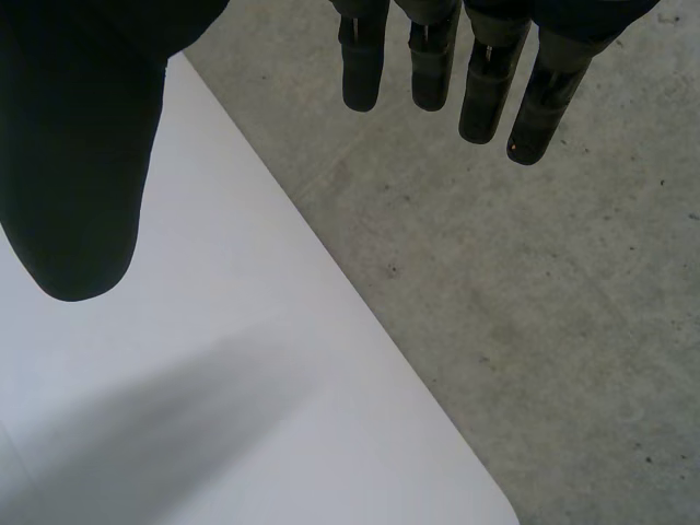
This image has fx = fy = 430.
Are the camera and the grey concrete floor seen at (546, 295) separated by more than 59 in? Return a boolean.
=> false
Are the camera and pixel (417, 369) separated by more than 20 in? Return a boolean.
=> true
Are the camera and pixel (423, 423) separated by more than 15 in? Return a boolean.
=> true
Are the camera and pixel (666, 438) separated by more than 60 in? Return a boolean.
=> false
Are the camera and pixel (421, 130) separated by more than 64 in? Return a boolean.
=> false
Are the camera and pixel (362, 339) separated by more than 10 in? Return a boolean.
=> true
